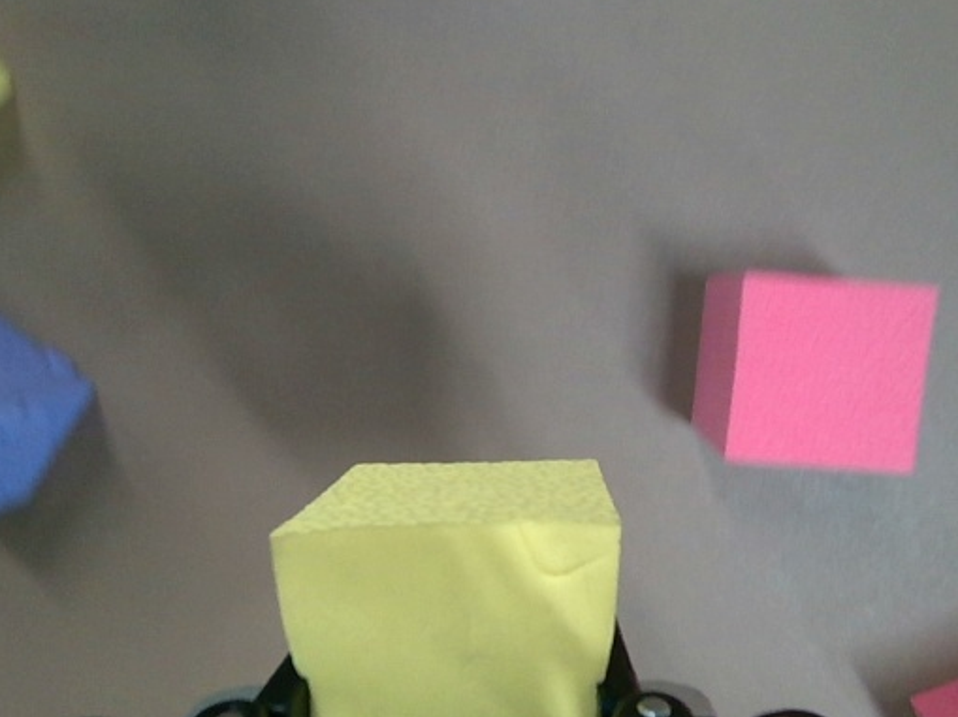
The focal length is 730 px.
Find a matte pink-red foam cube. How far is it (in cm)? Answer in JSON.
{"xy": [812, 369], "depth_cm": 22.5}
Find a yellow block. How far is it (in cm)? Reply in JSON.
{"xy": [447, 591], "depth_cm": 12.4}
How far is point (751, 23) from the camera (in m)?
0.271
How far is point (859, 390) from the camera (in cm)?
22.4
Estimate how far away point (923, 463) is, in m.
0.283
